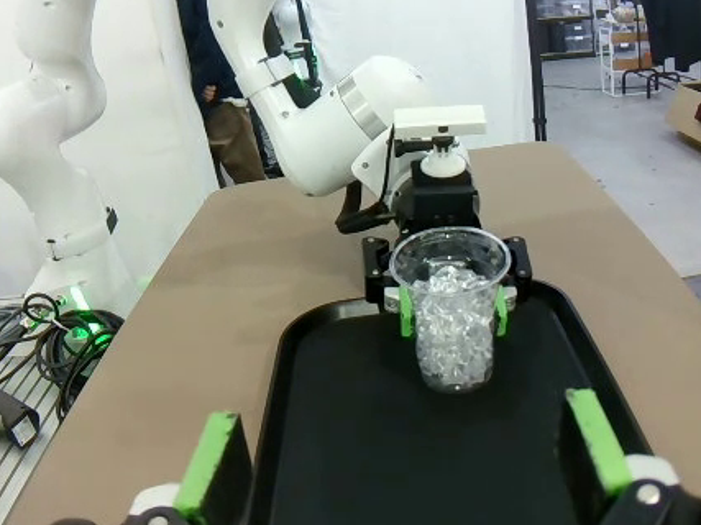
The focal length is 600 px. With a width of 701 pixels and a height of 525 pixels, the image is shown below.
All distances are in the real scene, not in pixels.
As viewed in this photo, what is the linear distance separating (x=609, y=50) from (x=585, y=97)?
0.443 meters

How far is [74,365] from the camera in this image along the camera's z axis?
0.736 metres

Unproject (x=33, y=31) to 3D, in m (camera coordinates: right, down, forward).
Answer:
(-0.416, -0.298, 0.668)

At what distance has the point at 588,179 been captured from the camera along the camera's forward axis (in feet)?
2.369

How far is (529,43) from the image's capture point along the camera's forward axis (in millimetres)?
2284

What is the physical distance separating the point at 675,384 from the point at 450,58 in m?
2.126

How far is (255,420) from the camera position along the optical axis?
17.67 inches

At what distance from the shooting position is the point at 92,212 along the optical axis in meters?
0.816

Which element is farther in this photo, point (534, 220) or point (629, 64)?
point (629, 64)

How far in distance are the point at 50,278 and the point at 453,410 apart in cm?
66.3

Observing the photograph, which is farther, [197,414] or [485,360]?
[197,414]

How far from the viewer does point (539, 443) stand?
366 millimetres

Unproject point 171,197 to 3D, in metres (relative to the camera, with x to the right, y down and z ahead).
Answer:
(-0.606, -0.216, 1.958)

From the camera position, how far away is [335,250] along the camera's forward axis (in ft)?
2.267

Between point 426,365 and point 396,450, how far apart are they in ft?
0.230

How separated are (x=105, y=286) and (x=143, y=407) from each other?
41.3cm

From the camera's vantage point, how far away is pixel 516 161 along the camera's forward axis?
2.725 feet

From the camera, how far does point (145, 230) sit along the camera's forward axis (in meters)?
2.014

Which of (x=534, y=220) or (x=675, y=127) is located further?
(x=675, y=127)

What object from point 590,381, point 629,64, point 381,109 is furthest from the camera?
point 629,64

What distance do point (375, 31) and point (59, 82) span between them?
174.8 cm

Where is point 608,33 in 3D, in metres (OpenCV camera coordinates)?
(2.096, -1.827, 4.291)

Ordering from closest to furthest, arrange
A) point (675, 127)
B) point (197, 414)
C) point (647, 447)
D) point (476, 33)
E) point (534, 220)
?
point (647, 447) < point (197, 414) < point (534, 220) < point (476, 33) < point (675, 127)
